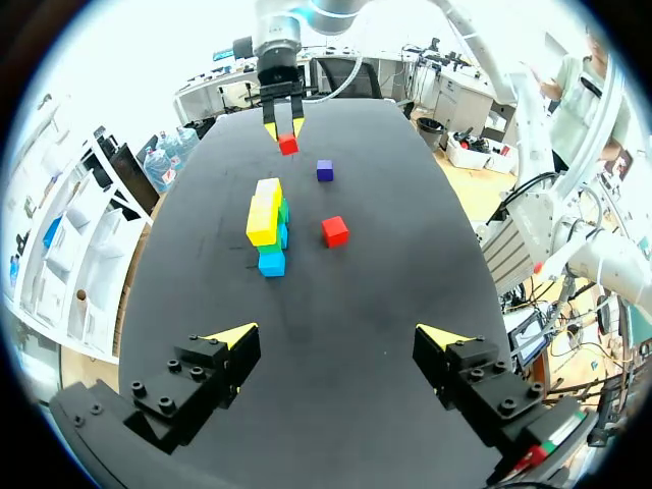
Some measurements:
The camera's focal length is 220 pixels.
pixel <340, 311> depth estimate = 10.8 in
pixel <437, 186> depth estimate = 15.7 in
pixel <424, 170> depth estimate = 16.8 in
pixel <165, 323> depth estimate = 10.0 in
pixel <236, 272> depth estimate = 12.0 in
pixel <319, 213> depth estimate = 14.2 in
